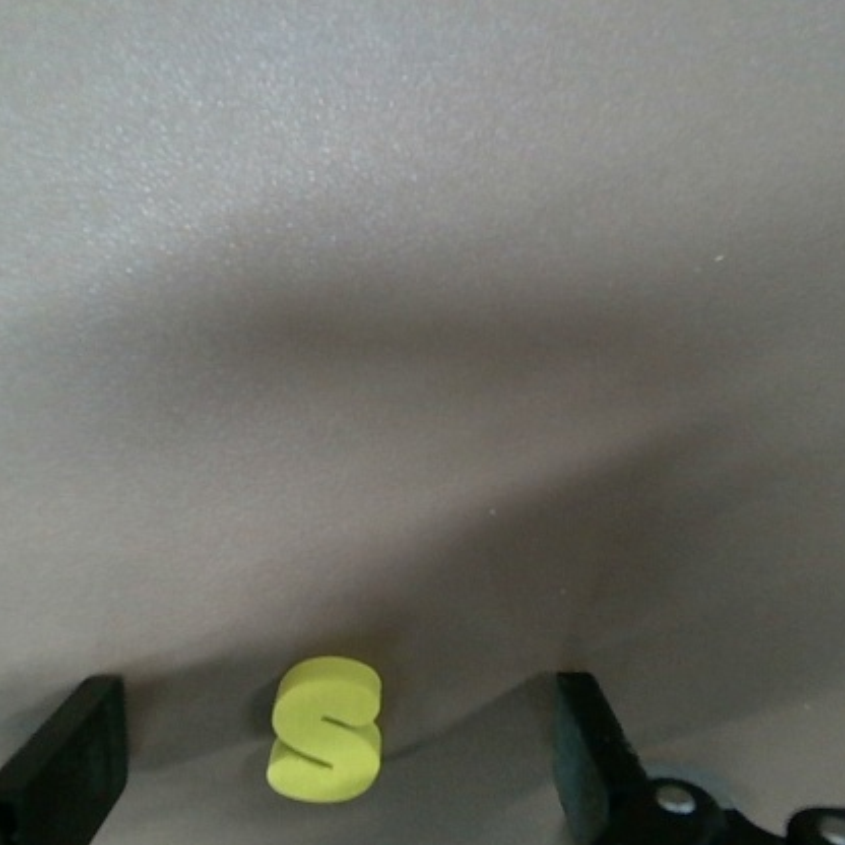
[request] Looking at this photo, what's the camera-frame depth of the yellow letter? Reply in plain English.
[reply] The depth is 13.8 cm.
